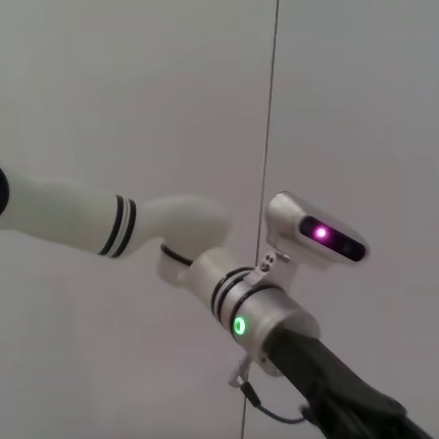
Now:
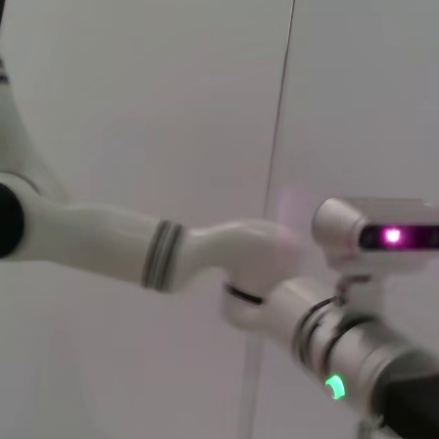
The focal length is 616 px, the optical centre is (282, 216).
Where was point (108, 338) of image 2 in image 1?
[101, 304]
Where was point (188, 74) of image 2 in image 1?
[161, 29]
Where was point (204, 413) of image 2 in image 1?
[203, 372]
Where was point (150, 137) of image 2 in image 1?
[127, 98]
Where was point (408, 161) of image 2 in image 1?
[395, 106]
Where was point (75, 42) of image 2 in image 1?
[41, 3]
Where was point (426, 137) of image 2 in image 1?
[411, 80]
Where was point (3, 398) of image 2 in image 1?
[1, 369]
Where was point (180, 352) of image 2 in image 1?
[174, 314]
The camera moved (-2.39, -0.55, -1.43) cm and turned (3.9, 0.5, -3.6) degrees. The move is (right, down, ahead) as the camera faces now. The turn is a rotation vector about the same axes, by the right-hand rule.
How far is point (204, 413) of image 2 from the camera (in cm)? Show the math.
Same point in image 1: (203, 372)
Lens distortion: small
Corrected for the turn = (203, 372) rotated by (-3.9, -0.5, 3.6) degrees = (185, 412)
Disparity in x = 185 - 204 = -19 px
Pixels from centre = 185 - 282 = -97 px
Depth = (focal length * move right - pixels from centre * move ahead) / disparity = (616 * (-2.39) - (-97) * (-1.43)) / (-19) = (-1472.24 - 138.71) / (-19) = -1610.95 / (-19) = 84.8 cm
